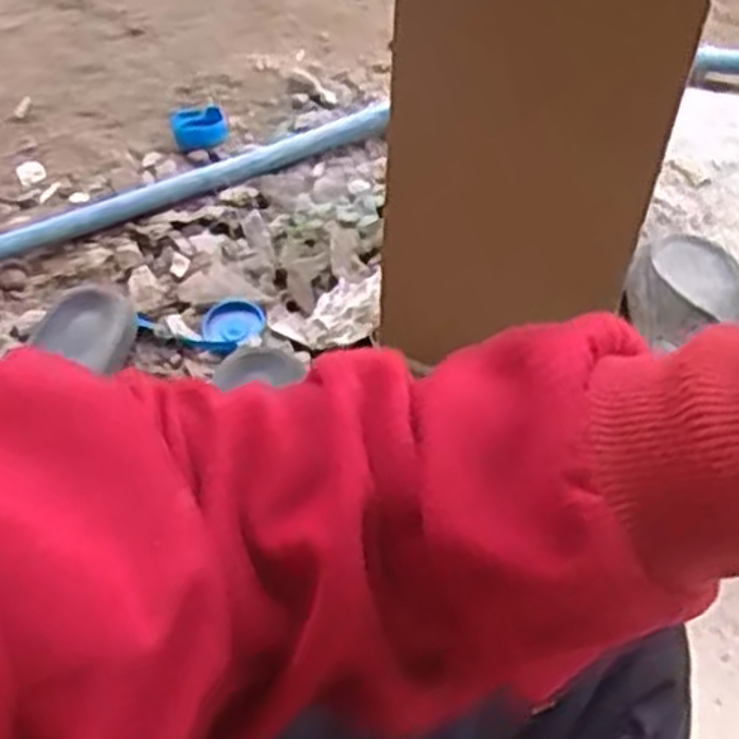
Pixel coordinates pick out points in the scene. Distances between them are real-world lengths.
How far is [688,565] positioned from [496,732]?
0.205 meters

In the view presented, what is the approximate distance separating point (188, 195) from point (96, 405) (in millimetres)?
743

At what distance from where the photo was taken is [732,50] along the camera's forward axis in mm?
1114

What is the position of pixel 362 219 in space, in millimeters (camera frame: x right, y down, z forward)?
(-9, -141, 949)

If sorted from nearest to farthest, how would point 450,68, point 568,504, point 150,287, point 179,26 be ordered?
point 568,504 < point 450,68 < point 150,287 < point 179,26

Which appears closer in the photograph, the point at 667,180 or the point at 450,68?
the point at 450,68

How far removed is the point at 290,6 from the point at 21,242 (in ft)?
1.522

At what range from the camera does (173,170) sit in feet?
3.291

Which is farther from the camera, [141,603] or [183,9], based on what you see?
[183,9]

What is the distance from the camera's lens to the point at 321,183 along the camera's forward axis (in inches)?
39.51

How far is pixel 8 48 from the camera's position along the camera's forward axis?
1111mm

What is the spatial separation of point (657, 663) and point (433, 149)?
324 millimetres

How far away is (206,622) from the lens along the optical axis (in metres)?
0.256

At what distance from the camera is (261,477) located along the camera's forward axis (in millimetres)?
281

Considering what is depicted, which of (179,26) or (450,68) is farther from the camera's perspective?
(179,26)

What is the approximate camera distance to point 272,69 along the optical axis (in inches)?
43.01

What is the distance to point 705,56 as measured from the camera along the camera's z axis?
1.098 meters

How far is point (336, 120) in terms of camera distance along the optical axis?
103.6 centimetres

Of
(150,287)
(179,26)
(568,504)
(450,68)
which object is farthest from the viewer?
(179,26)

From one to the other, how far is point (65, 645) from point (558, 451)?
0.125 metres

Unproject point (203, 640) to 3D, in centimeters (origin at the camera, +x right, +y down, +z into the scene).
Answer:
(-4.4, 7.0, 25.5)

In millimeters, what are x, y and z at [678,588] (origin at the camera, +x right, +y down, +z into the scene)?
(75, 54, 252)

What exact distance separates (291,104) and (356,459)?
83.8 cm
